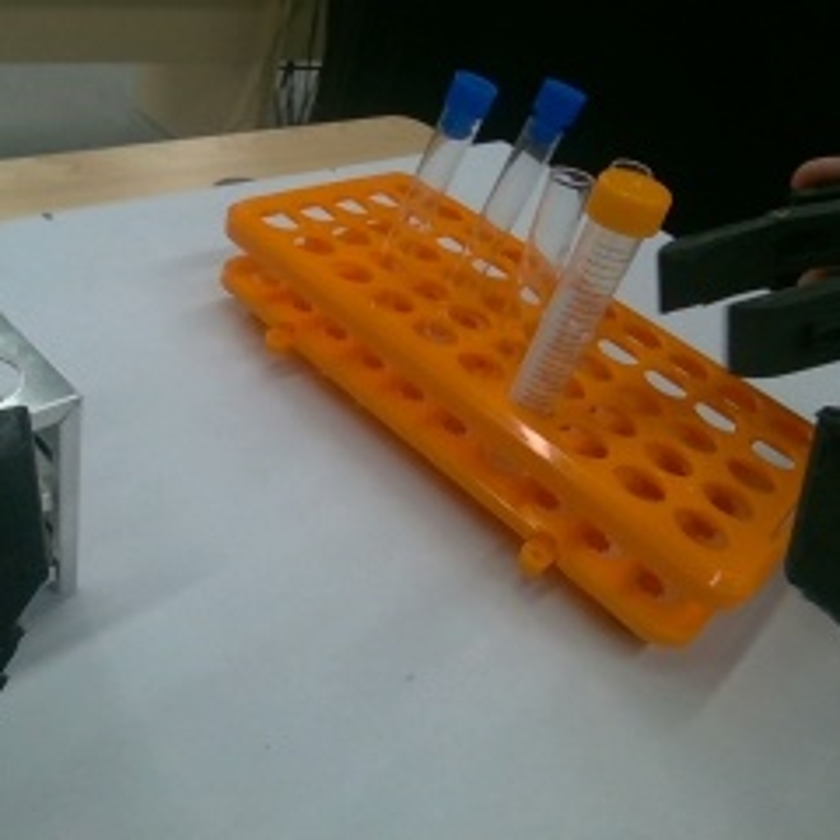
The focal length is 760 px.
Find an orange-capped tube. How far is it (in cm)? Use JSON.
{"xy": [628, 204], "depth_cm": 20.5}
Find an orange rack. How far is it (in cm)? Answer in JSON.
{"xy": [642, 481], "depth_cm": 25.0}
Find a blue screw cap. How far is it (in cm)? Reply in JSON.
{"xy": [474, 92], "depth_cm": 26.7}
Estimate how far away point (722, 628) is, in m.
0.27
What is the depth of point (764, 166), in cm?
101.6
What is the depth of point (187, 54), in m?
1.71
